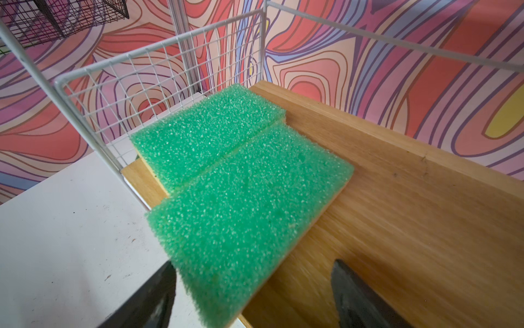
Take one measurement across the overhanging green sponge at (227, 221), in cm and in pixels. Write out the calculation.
Physical size ≈ 11.1 cm
Opposite edges: (182, 277), (299, 135)
Size in pixels = sqrt((299 - 182)^2 + (277 - 135)^2) = 184 px
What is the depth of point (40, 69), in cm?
41.3
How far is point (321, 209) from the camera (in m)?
0.106
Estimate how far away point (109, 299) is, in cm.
30.6
